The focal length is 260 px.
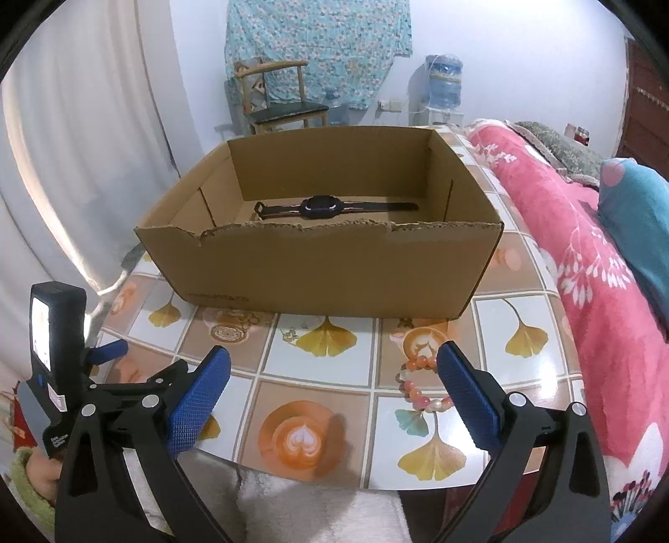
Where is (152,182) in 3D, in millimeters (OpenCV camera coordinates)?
(-1105, -577, 1224)

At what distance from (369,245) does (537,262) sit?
9.51 inches

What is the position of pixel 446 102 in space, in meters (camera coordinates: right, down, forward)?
(0.749, -1.133, 1.268)

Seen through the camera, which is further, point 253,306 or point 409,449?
point 253,306

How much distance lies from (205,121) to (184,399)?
5.929 ft

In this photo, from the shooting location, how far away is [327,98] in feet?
4.972

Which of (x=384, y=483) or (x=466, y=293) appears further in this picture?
(x=466, y=293)

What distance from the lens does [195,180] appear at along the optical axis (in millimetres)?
259

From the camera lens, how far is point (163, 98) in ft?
3.456

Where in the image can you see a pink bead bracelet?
(418,386)

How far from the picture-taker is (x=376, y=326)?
0.228 metres

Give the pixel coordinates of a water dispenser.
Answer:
(443, 84)

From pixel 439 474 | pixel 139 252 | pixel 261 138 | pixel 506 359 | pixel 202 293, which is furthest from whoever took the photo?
pixel 139 252

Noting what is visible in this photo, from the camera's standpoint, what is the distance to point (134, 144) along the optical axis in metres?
1.012

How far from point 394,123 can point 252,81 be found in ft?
3.510

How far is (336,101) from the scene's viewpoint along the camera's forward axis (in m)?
1.524

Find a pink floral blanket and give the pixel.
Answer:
(594, 267)

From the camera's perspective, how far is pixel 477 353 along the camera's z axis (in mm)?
196

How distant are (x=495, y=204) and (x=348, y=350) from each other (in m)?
0.303

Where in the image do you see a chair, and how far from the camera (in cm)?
(287, 110), 115.7 cm

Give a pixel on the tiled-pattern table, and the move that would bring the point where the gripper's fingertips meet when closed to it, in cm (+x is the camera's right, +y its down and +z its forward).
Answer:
[318,376], offset (-1.2, 4.6, 7.1)

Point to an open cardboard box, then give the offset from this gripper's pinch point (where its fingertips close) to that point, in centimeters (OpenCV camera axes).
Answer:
(326, 267), offset (-0.5, -4.2, 5.3)

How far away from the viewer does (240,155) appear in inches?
14.02
